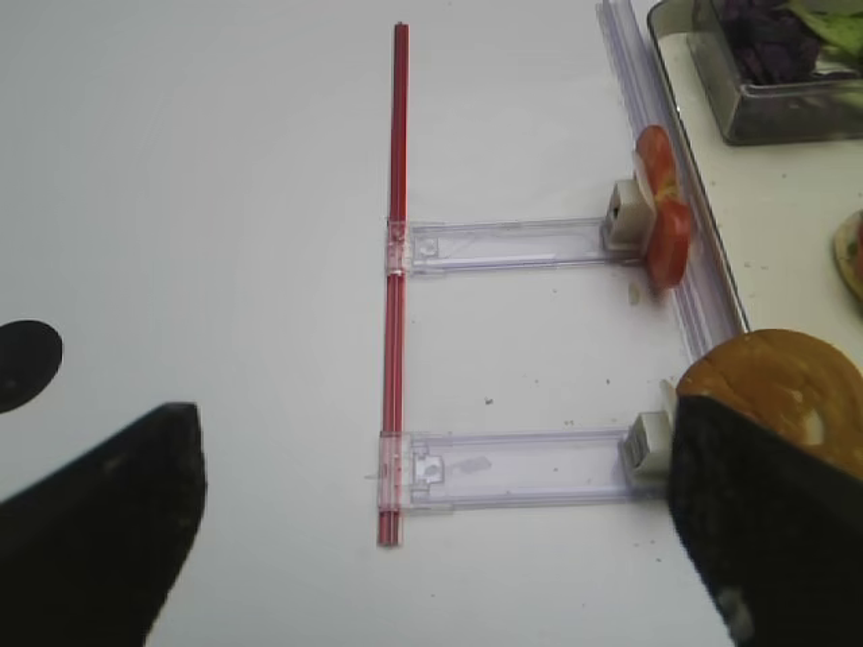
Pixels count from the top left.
Question: Give the lateral move that would center the gripper on the tomato slice @ (666,256).
Answer: Maybe 12.2 cm to the right.

Question: How far should the end effector advance along its axis to be level with the tomato slice @ (666,256)?
Answer: About 22.3 cm.

